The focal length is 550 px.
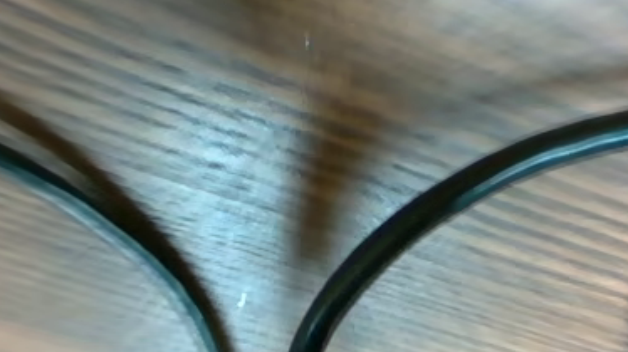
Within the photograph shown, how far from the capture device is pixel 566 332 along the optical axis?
107 mm

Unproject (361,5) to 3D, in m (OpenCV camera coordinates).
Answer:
(0.006, -0.022, 0.073)

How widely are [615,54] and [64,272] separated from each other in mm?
103

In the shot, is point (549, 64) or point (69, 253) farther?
point (69, 253)

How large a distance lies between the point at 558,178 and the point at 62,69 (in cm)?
7.8

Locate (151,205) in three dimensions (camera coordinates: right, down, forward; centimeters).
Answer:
(-2.9, 0.5, 9.5)

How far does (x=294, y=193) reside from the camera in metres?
0.09

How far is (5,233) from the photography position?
10.2 cm

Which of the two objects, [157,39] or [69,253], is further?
[69,253]

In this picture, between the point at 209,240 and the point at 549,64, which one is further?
the point at 209,240

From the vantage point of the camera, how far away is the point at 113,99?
8.4 cm

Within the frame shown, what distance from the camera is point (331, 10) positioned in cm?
7.3

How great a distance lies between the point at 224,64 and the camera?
0.08 m

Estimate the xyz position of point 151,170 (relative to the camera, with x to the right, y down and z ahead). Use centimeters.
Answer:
(-2.7, -0.1, 9.1)

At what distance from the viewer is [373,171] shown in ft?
0.29

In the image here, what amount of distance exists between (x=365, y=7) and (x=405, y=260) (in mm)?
47

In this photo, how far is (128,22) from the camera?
0.08 m

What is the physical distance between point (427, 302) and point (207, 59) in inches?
2.41

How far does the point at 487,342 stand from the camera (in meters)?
0.11

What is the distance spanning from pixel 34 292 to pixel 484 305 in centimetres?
9.1

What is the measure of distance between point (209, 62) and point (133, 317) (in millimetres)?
62
